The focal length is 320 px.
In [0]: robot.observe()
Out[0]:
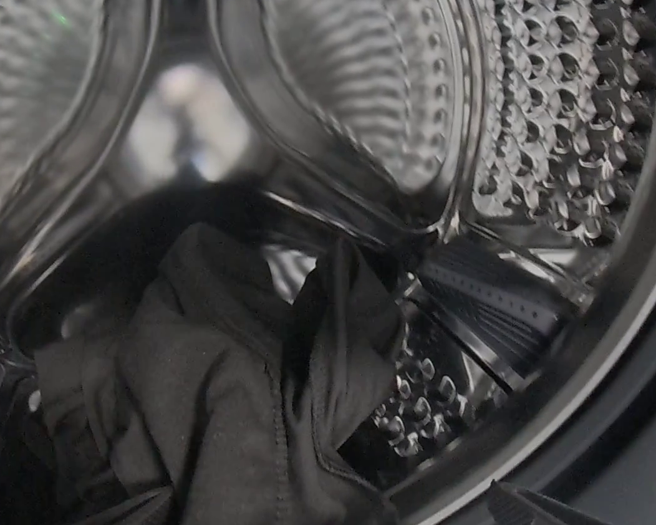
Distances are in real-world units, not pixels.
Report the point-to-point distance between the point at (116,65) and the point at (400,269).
Approximately 0.292 m
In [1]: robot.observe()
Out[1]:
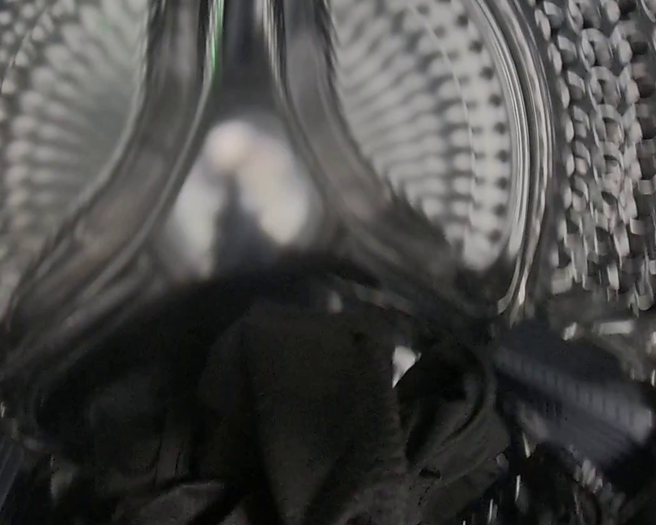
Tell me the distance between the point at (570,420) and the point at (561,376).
Approximately 0.031 m
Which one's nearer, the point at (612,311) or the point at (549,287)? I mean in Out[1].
The point at (612,311)
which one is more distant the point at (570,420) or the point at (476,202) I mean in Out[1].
The point at (476,202)
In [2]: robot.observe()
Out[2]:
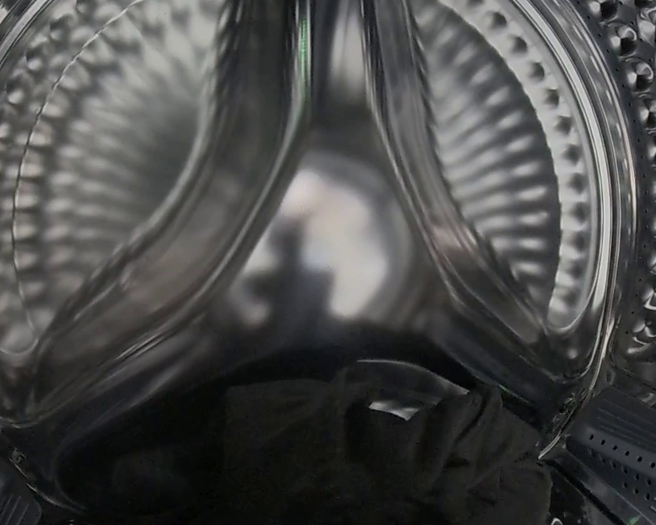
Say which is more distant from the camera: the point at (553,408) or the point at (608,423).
The point at (553,408)
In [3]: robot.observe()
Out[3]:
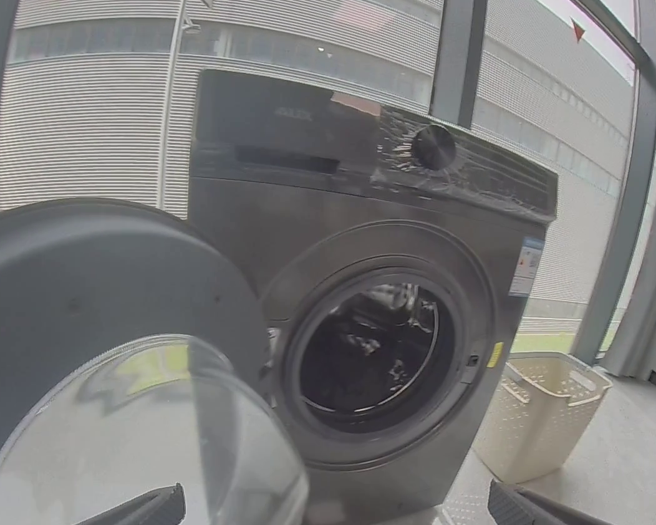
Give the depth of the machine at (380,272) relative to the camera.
Approximately 0.443 m
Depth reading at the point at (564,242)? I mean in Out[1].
Approximately 0.247 m
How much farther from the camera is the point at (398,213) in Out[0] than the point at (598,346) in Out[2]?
0.097 m
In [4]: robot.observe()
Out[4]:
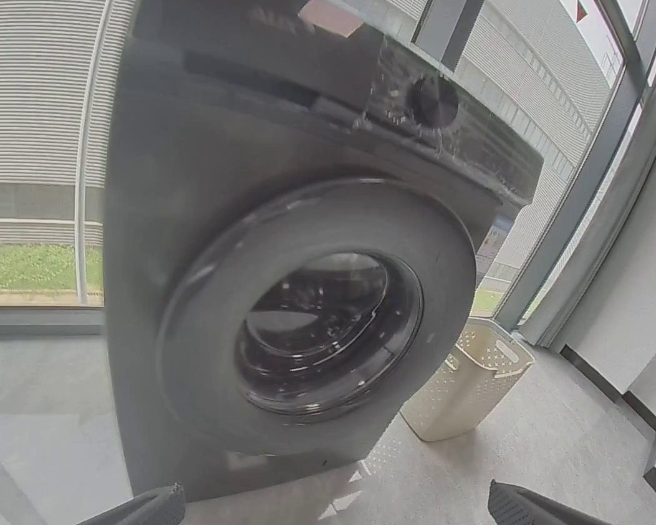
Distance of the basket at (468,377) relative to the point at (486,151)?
Approximately 0.627 m
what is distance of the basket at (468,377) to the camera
Approximately 0.797 m
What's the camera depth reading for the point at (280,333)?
Approximately 0.520 m
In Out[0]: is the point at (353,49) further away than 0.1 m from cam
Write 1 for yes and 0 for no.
1
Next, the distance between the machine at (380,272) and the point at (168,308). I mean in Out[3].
Approximately 0.300 m
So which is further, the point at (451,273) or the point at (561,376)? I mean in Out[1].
The point at (451,273)
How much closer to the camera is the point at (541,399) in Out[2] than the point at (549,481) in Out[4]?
0.676 m
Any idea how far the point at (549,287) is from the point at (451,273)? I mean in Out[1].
Approximately 0.100 m
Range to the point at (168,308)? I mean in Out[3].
Approximately 0.203 m
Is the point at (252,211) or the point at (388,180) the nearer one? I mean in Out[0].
The point at (252,211)
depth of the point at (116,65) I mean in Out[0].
Approximately 0.164 m
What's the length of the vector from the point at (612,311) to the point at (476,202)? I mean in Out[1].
Approximately 0.141 m
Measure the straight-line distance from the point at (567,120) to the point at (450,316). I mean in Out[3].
Approximately 1.362 m
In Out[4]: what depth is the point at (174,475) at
Approximately 0.453 m
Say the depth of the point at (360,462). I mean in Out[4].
Approximately 0.767 m
